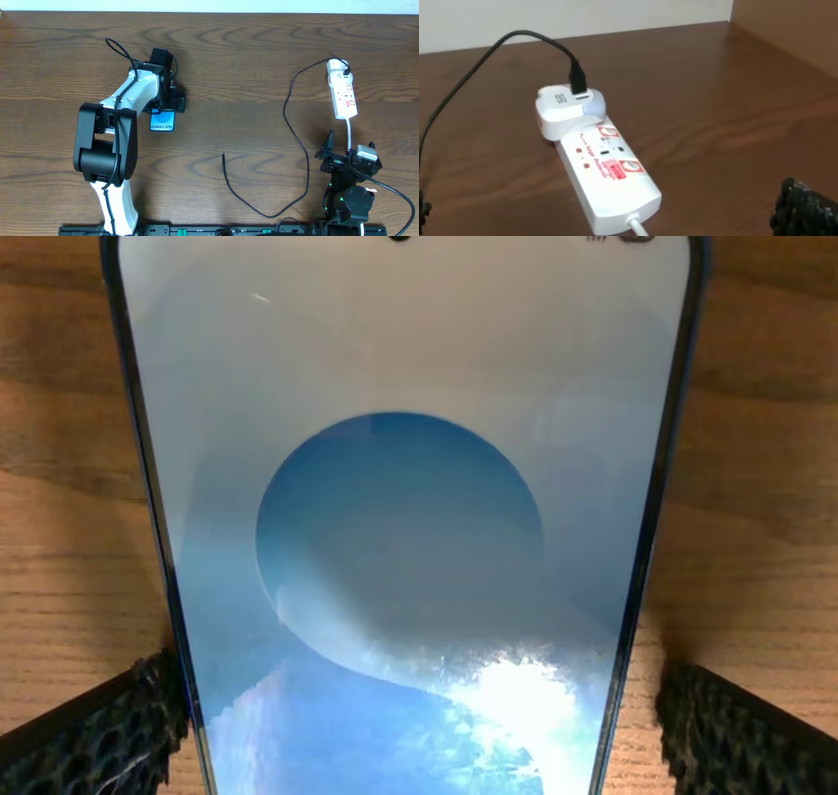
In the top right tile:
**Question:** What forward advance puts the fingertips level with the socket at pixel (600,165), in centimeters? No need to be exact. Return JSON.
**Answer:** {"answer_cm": 19}

